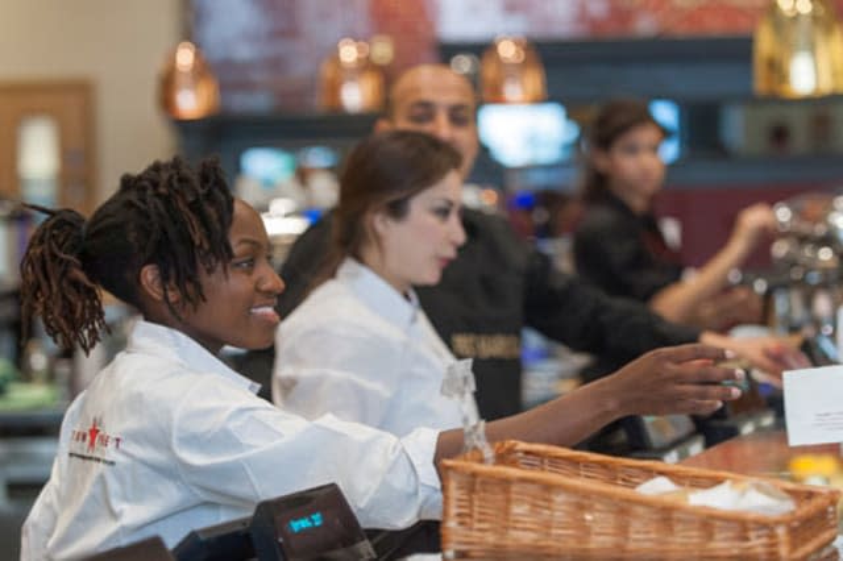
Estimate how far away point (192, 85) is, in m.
8.881
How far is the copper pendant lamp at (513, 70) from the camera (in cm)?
800.9
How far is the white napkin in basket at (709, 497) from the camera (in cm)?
202.3
